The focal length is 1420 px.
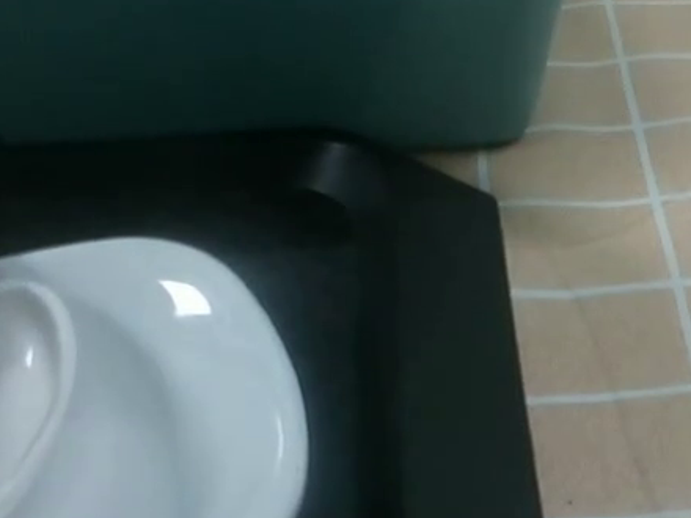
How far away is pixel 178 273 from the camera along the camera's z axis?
33.9 centimetres

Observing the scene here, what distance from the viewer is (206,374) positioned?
321 mm

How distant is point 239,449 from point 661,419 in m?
0.10

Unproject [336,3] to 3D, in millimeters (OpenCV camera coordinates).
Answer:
(-2, -65, 367)

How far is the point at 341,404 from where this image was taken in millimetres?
330

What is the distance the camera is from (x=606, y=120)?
1.371ft

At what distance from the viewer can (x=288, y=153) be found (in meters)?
0.39

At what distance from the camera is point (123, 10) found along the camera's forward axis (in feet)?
1.22

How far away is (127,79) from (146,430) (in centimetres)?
11.3

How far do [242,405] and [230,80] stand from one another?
0.11m

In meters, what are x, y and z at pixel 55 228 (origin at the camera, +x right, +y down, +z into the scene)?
(-0.076, -0.008, 0.391)

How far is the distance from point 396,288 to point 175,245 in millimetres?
58

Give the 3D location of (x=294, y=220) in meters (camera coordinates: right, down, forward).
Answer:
(-0.013, -0.010, 0.384)

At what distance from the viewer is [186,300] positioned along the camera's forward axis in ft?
1.10

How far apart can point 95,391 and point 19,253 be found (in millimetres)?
73

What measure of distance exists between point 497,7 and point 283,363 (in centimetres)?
11.3

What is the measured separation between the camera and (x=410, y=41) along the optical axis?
1.236 ft

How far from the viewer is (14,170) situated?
1.318 feet
